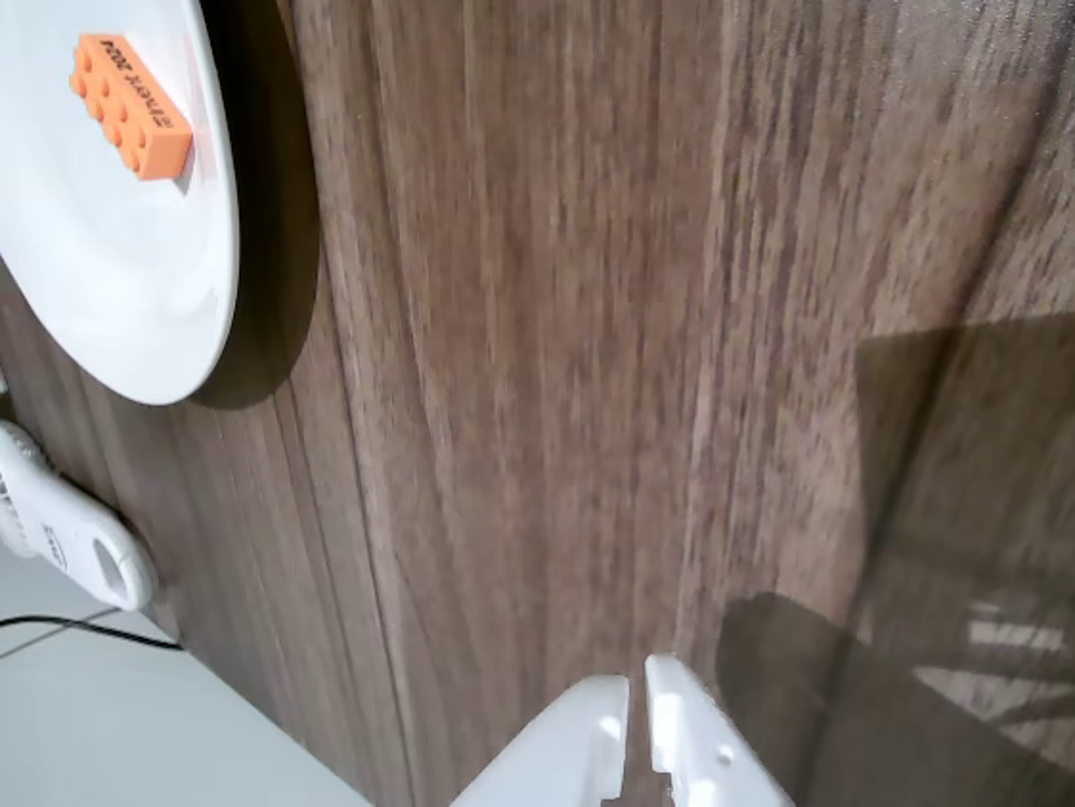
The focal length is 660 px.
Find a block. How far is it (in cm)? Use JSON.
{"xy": [138, 117], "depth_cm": 17.1}
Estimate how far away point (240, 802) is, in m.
0.329
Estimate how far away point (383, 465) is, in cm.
19.7
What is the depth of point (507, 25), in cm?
12.0
